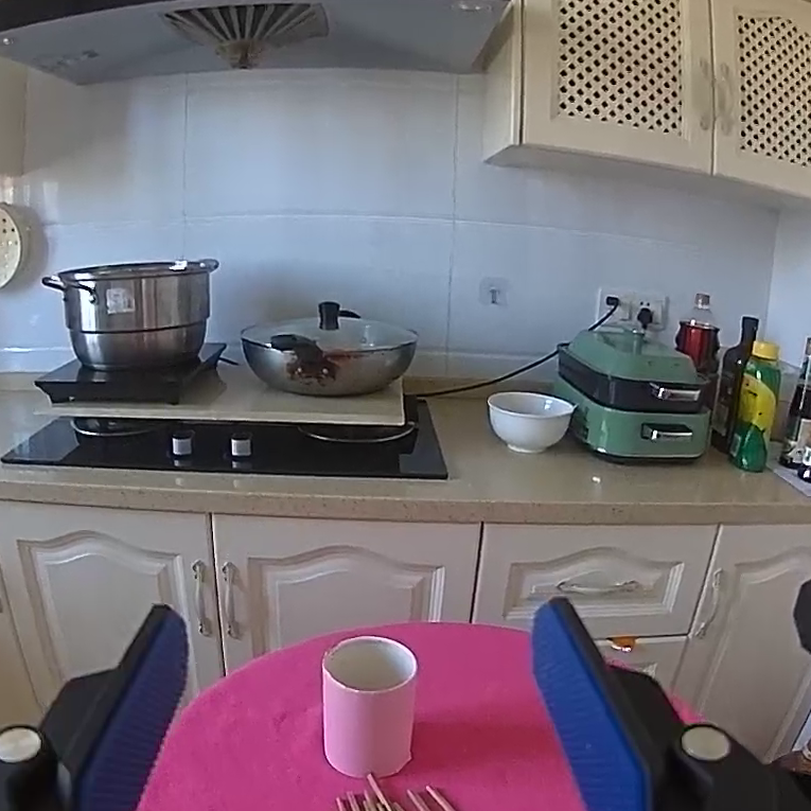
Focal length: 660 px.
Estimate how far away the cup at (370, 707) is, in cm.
54.6
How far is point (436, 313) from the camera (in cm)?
137.6
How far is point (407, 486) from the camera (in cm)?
94.8
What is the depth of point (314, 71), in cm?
120.8
